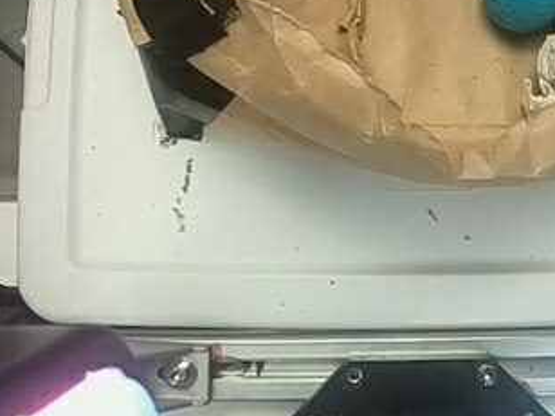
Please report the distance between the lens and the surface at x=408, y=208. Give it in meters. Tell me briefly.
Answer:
I'd say 0.277m.
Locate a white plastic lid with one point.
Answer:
x=426, y=236
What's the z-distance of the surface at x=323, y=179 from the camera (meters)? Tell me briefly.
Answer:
Roughly 0.283m from the viewpoint.
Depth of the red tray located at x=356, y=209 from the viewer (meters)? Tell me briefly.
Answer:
No red tray in view, so I can't say.
